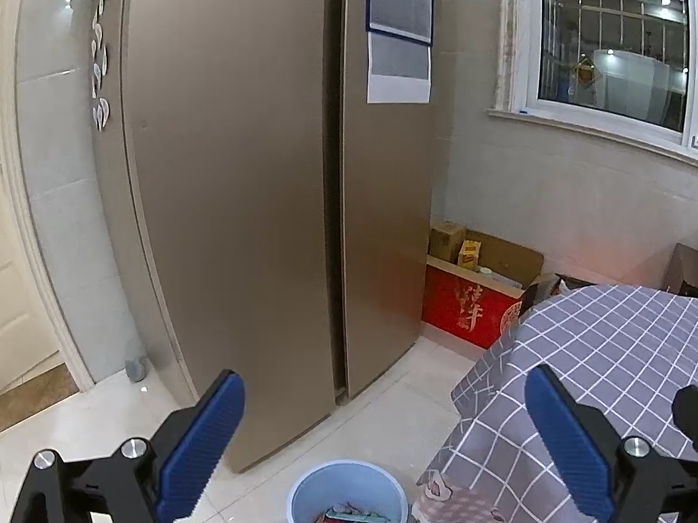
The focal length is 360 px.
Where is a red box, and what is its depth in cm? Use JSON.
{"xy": [467, 304], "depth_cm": 144.2}
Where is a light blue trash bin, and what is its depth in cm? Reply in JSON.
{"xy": [355, 482], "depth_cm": 74.6}
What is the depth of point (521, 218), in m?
1.400
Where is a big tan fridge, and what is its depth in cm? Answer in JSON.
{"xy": [267, 200], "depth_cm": 69.9}
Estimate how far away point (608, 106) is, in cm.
111.2
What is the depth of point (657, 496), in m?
0.049
